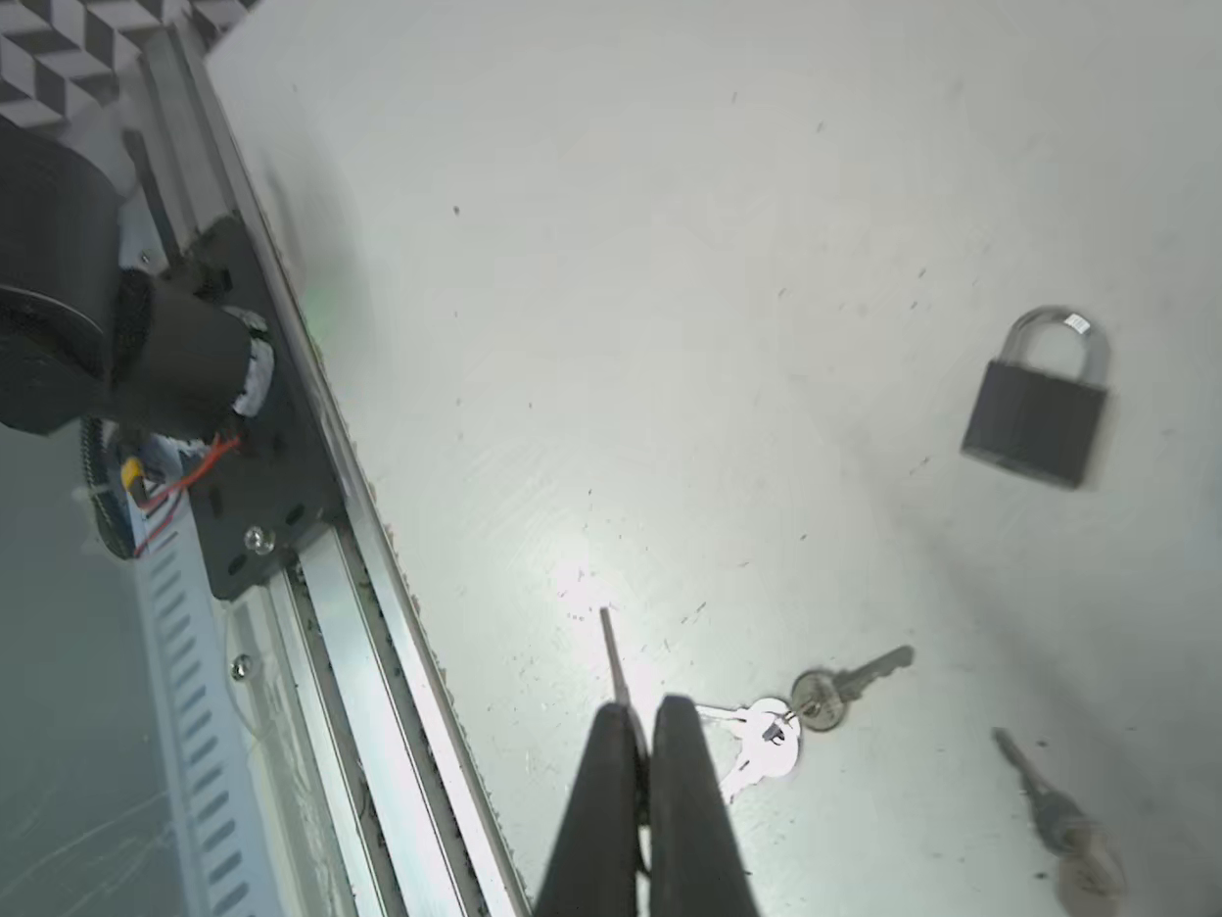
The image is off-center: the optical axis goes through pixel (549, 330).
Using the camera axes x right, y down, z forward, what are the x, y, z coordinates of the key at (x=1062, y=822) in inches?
(4.5, 4.3, 6.7)
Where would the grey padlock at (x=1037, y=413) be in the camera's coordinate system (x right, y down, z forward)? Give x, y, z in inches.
(4.8, 0.4, 7.7)
